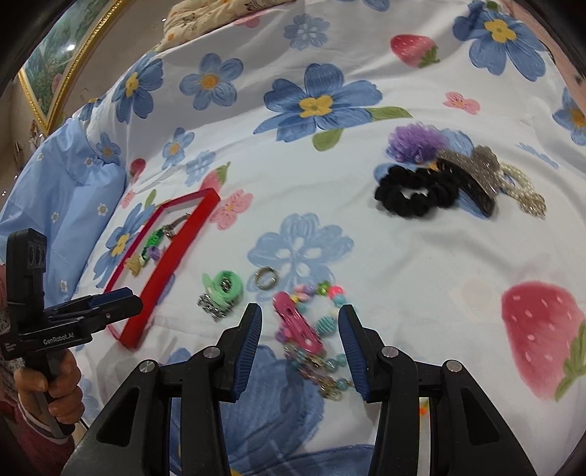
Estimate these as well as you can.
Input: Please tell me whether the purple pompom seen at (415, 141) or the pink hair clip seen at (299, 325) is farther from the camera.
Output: The purple pompom sits farther back.
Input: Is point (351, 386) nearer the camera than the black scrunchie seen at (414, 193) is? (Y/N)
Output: Y
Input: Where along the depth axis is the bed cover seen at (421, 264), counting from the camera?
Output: Looks like 6.4 inches.
